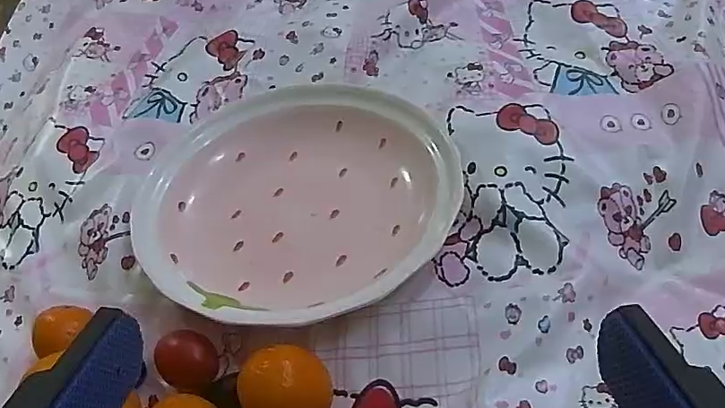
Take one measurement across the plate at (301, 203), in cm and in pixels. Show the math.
Physical size ≈ 19.6 cm
Edges: (134, 253), (458, 158)
Size in the image = √((458 − 134)² + (253 − 158)²) = 338 px
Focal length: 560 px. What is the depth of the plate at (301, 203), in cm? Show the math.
Distance = focal length × physical size ÷ size in the image = 560 × 19.6 ÷ 338 = 32.5 cm
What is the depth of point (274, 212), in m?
0.34
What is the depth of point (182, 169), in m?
0.35
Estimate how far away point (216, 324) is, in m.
0.27
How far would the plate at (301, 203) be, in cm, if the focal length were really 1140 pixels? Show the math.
Distance = focal length × physical size ÷ size in the image = 1140 × 19.6 ÷ 338 = 66.1 cm
